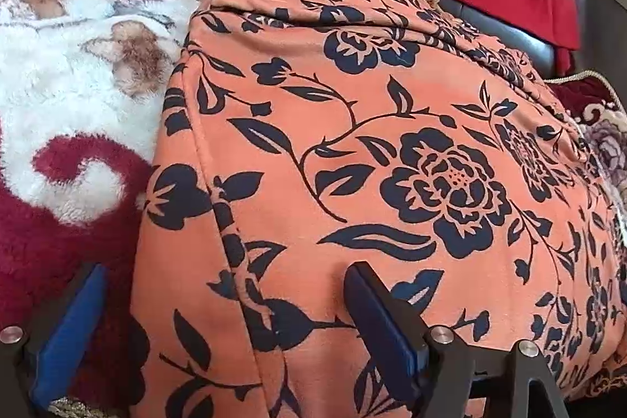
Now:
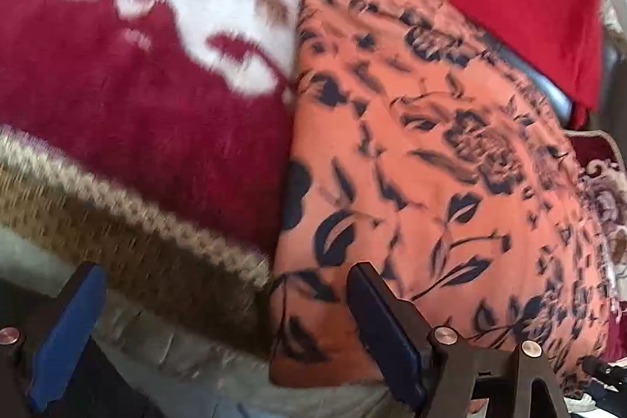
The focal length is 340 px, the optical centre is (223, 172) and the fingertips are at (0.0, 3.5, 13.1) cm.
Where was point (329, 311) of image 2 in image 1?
out of view
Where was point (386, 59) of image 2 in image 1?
[297, 90]
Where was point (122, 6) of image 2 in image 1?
out of view
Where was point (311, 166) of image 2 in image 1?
[147, 328]
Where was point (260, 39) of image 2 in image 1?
[110, 125]
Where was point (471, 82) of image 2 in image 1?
[423, 84]
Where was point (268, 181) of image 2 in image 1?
[116, 335]
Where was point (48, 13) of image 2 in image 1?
out of view
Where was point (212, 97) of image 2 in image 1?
[37, 243]
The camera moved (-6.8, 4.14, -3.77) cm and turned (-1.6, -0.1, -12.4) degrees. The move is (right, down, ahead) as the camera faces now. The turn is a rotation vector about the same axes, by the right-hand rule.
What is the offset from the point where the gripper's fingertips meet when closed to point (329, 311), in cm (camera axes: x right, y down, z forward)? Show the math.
Same point in image 1: out of view, so can't triangulate
Estimated depth ≈ 11.3 cm
Right of the camera ≈ 3.9 cm
Down from the camera ≈ 5.1 cm
From the fingertips = (right, down, depth) - fingertips = (3.9, 5.1, 11.3) - (0.0, 3.5, 13.1) = (3.9, 1.6, -1.8) cm
Would closing now pinch that exact spot? maybe
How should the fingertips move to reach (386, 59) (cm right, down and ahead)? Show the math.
Same point in image 1: (297, 90)
Lens distortion: too large to triangulate
Estimated depth ≈ 21.7 cm
Right of the camera ≈ 11.8 cm
Down from the camera ≈ -8.2 cm
From the fingertips = (right, down, depth) - fingertips = (11.8, -8.2, 21.7) - (0.0, 3.5, 13.1) = (11.8, -11.7, 8.6) cm
Would closing now pinch that exact spot? no
